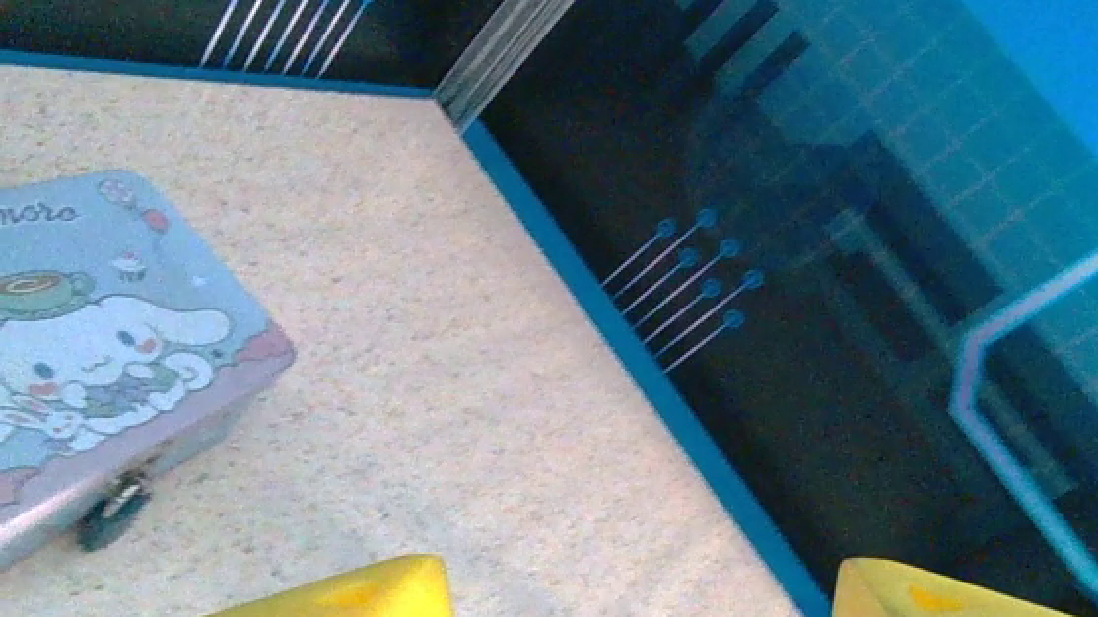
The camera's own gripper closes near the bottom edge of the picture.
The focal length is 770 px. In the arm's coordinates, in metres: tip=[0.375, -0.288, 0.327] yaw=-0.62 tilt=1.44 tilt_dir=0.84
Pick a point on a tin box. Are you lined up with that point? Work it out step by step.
Tin box: at (119, 338)
Going straight down, the gripper lands: below the picture
Offset right in the picture ≈ -0.087 m
Offset up in the picture ≈ 0.193 m
Picture right, in the arm's axes = (cos(yaw), sin(yaw)) = (cos(-0.62), sin(-0.62)) = (0.814, -0.581)
Picture up, in the arm's axes = (-sin(yaw), cos(yaw)) = (0.581, 0.814)
Move = offset right × picture right + offset up × picture up = -0.087 × (0.814, -0.581) + 0.193 × (0.581, 0.814) = (0.041, 0.208) m
Target = tip + move = (0.375, -0.288) + (0.041, 0.208) = (0.416, -0.080) m
Distance to move = √(0.041² + 0.208²) = 0.212 m
Lined up (within 0.02 m)? 0.212 ≥ 0.02, so no
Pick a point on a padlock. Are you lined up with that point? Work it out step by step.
Padlock: at (111, 511)
Going straight down, the gripper lands: below the picture
Offset right in the picture ≈ -0.050 m
Offset up in the picture ≈ 0.150 m
Picture right, in the arm's axes = (cos(yaw), sin(yaw)) = (cos(-0.62), sin(-0.62)) = (0.814, -0.581)
Picture up, in the arm's axes = (-sin(yaw), cos(yaw)) = (0.581, 0.814)
Move = offset right × picture right + offset up × picture up = -0.050 × (0.814, -0.581) + 0.150 × (0.581, 0.814) = (0.046, 0.151) m
Target = tip + move = (0.375, -0.288) + (0.046, 0.151) = (0.421, -0.137) m
Distance to move = √(0.046² + 0.151²) = 0.158 m
Lined up (within 0.02 m)? 0.158 ≥ 0.02, so no
